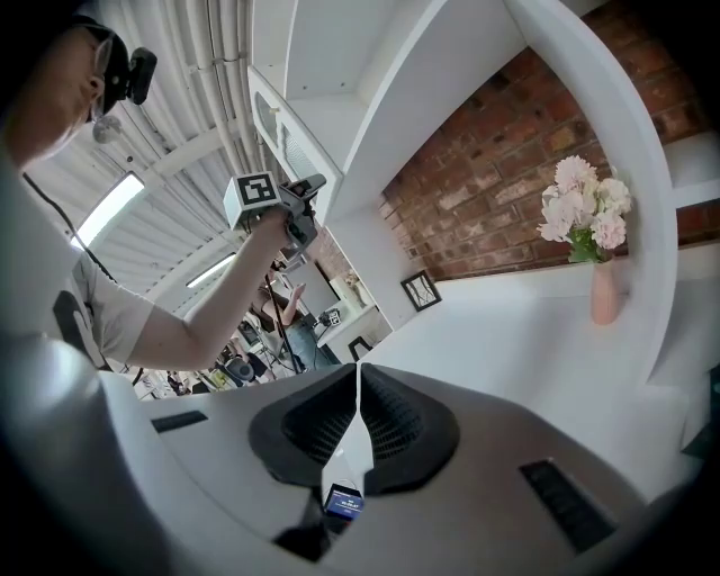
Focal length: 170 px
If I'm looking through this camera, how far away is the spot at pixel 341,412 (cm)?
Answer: 8.2 centimetres
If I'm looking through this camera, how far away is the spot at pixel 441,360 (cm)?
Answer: 40.2 centimetres
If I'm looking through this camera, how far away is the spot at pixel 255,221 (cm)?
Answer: 24.7 centimetres
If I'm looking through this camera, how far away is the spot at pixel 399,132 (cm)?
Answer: 27.5 centimetres
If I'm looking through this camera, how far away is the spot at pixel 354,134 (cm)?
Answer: 36.8 centimetres
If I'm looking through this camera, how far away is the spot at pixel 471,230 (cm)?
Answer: 48.2 centimetres
